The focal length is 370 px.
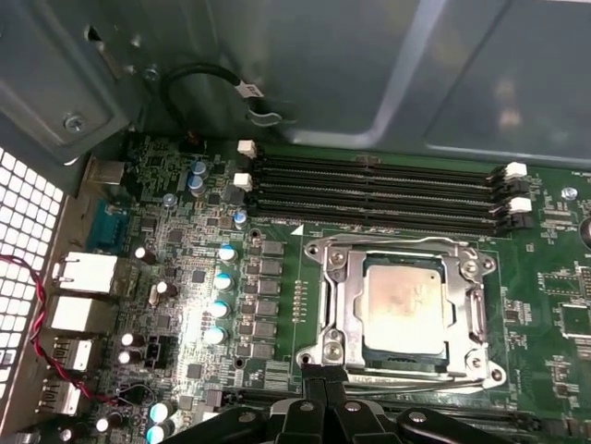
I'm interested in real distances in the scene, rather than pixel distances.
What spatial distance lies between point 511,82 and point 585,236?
104 mm

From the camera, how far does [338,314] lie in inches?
7.14

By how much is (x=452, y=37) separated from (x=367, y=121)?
0.07 metres

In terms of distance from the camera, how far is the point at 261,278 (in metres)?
0.19

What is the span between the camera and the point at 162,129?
0.686ft

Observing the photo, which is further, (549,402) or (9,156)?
(549,402)

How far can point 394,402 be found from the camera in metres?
0.17

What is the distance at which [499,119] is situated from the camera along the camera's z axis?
0.597ft

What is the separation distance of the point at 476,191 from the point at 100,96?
0.634ft

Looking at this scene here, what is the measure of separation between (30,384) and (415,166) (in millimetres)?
216

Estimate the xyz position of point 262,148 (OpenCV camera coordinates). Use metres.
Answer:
(-0.018, -0.044, 0.204)

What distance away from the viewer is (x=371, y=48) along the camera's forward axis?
150mm

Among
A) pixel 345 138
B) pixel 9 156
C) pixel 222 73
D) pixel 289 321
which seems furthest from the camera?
pixel 345 138

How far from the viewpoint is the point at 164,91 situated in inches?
6.61

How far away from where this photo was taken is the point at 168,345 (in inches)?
7.10

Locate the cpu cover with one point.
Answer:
[343,277]

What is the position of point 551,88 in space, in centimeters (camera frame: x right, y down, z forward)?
(11.3, -6.1, 15.9)

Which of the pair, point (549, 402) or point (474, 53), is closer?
point (474, 53)
